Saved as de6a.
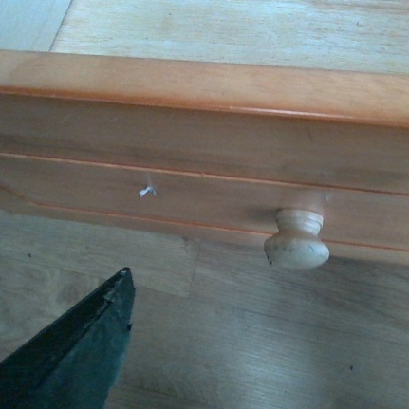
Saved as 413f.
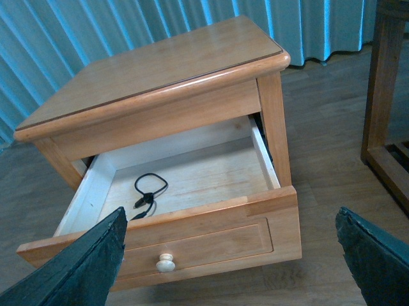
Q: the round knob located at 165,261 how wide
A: The round knob located at 165,261 is roughly 2.2 cm across.
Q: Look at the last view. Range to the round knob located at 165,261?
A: The round knob located at 165,261 has a depth from the camera of 33.2 cm.
